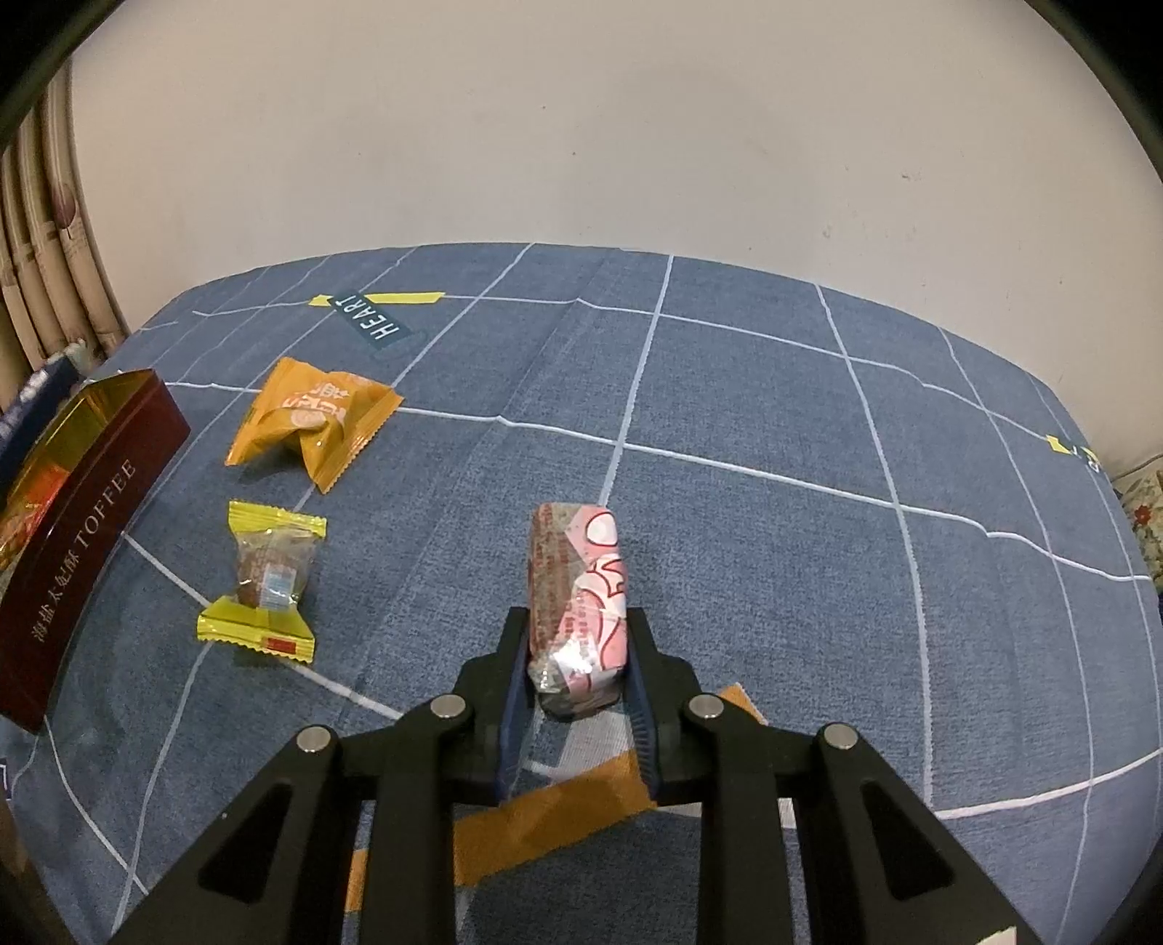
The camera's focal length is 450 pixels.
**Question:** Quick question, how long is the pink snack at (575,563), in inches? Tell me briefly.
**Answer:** Best guess, 2.1 inches.

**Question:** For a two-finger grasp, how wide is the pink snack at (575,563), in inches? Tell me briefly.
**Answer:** Approximately 0.9 inches.

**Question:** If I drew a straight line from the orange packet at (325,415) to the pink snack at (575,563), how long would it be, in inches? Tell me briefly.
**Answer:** approx 5.1 inches

